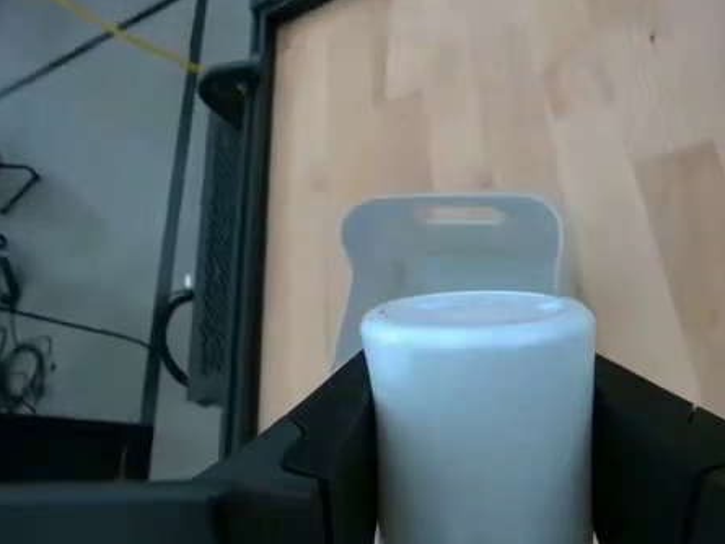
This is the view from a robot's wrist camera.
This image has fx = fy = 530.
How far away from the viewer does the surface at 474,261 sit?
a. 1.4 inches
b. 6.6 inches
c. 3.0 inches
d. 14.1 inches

d

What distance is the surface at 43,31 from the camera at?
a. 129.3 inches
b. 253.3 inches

a

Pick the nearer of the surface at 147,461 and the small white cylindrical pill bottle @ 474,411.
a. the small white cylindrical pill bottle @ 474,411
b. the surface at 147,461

a

